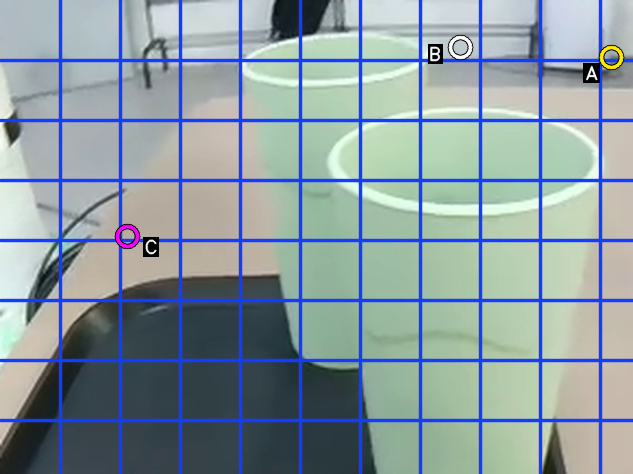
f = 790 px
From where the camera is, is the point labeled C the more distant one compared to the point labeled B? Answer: No
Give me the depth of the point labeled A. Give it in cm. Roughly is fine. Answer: About 395 centimetres
